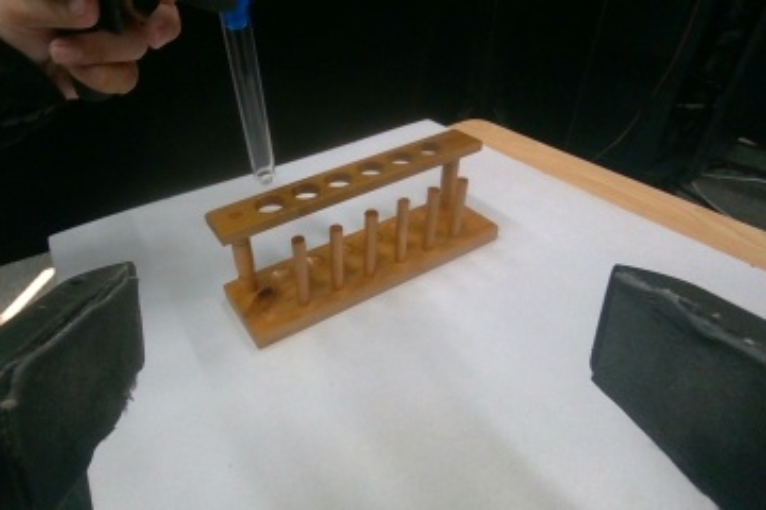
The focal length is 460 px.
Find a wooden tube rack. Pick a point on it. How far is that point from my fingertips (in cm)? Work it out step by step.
Where the fingertips would meet: at (355, 281), depth ~ 11.2 cm
Wooden tube rack: at (286, 296), depth ~ 36.1 cm
Forward = object depth - fingertip depth = 36.1 - 11.2 = 24.9 cm
Right of the fingertips ~ -3.4 cm
Down from the fingertips ~ 2.6 cm
Distance = sqrt(forward**2 + right**2 + down**2) = sqrt(24.9**2 + (-3.4)**2 + 2.6**2) = 25.3 cm
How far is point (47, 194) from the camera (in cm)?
126.3
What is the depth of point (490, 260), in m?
0.401
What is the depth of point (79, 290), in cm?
7.6
